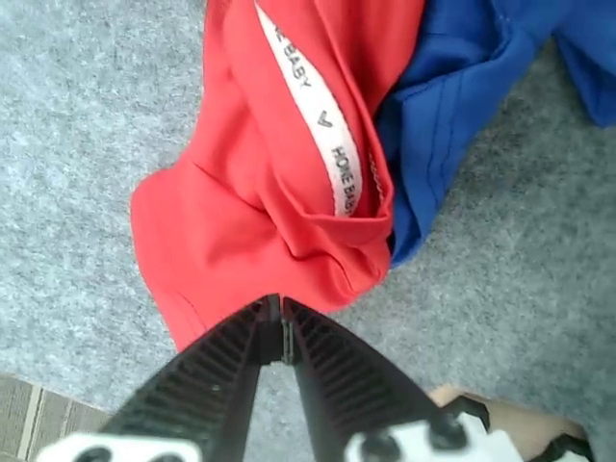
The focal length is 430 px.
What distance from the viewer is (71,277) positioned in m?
0.216

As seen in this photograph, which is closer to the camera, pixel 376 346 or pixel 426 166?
pixel 426 166

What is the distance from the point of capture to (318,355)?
0.103 metres

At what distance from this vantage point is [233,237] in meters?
0.160

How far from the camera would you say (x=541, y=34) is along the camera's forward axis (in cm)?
13.3

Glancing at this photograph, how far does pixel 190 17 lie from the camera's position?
0.588ft

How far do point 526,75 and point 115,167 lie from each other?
18.0 centimetres

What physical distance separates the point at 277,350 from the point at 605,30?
0.523 ft

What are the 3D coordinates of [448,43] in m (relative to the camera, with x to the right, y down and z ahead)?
(0.045, -0.059, 0.138)

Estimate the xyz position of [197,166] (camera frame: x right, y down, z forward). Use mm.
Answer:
(-36, -22, 147)

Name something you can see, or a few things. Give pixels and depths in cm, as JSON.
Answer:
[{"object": "red shirt", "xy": [250, 221], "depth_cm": 15.9}, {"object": "blue shirt", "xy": [462, 96], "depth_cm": 13.7}]

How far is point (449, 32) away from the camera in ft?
0.451

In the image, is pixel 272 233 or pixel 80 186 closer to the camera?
pixel 272 233

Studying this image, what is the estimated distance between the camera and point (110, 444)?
2.87 inches

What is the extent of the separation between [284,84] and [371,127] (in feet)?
0.086

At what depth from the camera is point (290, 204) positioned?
14.8cm

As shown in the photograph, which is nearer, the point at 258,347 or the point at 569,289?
the point at 258,347

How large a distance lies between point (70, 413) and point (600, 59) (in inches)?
49.10
